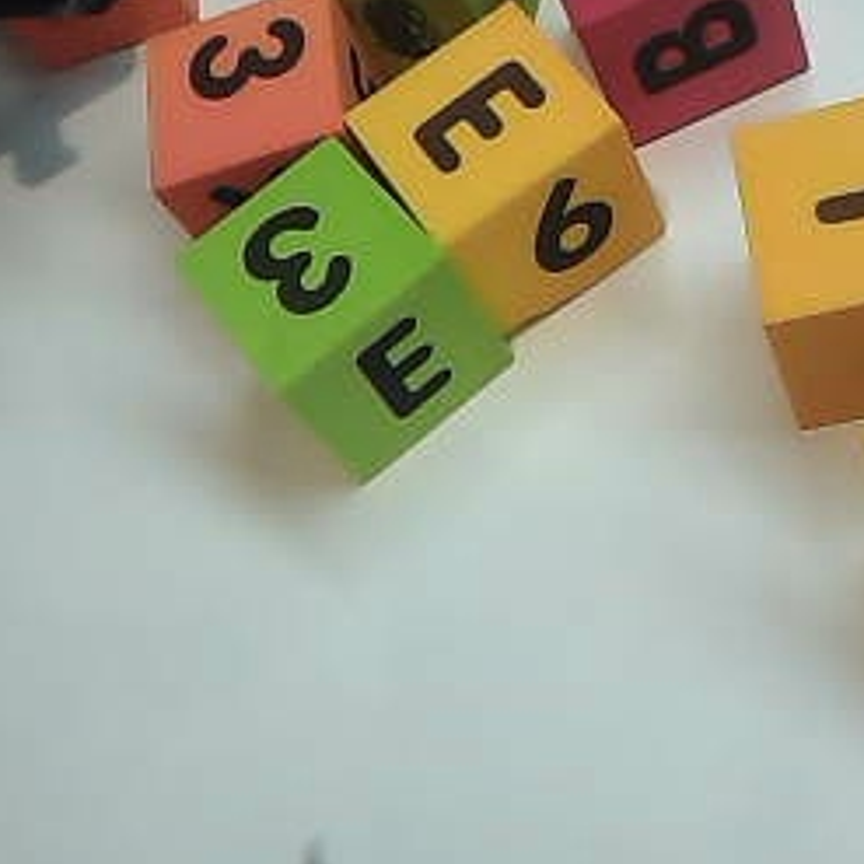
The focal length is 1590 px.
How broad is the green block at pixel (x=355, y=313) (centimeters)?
4.8 cm
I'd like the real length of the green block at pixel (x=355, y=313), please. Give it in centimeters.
7.0 cm
